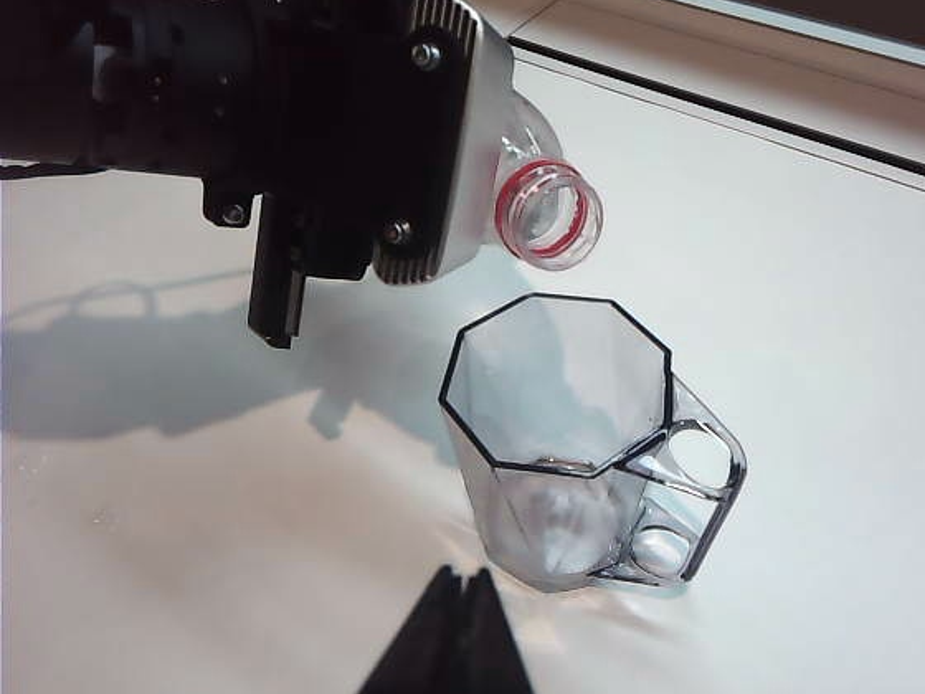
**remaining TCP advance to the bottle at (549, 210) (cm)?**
~14.5 centimetres

